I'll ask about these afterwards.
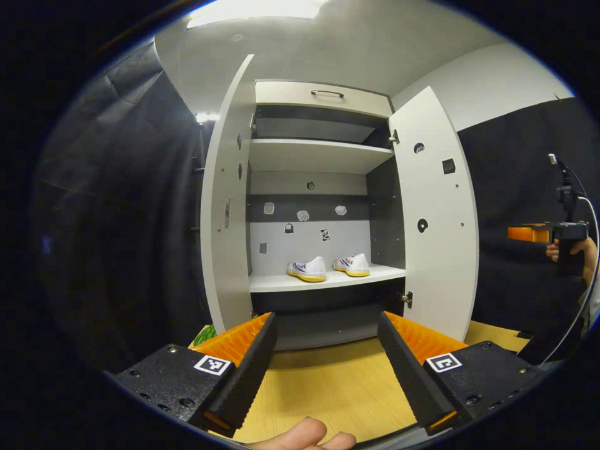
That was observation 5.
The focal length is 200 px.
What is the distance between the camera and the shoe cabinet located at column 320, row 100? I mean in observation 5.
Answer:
545 millimeters
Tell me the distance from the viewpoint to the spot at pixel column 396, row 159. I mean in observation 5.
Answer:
566 millimeters
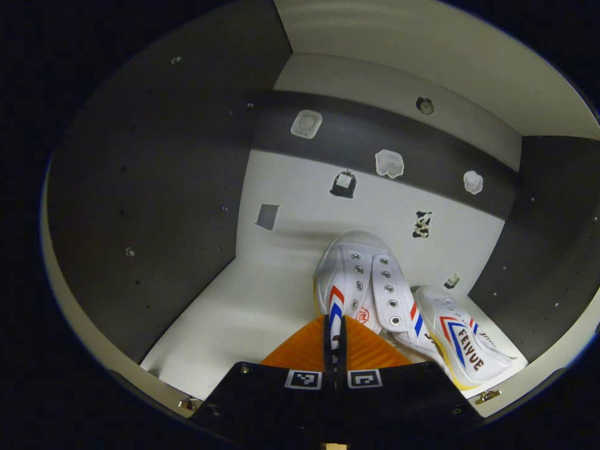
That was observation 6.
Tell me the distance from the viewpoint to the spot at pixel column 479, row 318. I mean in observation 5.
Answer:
573 millimeters
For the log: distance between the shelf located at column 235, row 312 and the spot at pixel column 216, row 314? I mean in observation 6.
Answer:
23 millimeters
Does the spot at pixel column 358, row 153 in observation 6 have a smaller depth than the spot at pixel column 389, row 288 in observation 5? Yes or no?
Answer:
yes
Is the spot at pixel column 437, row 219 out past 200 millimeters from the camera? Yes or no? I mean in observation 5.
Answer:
yes
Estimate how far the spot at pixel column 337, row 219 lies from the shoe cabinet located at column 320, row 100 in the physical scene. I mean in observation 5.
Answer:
521 millimeters
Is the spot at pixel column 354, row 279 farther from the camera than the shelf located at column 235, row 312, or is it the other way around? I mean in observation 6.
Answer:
the shelf located at column 235, row 312
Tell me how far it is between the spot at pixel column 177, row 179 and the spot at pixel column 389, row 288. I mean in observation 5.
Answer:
1084 millimeters
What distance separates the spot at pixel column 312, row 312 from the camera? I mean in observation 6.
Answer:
247 millimeters
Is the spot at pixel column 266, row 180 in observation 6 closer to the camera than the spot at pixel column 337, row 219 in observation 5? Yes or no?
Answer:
yes
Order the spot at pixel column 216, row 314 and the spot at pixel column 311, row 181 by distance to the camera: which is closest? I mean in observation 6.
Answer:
the spot at pixel column 216, row 314
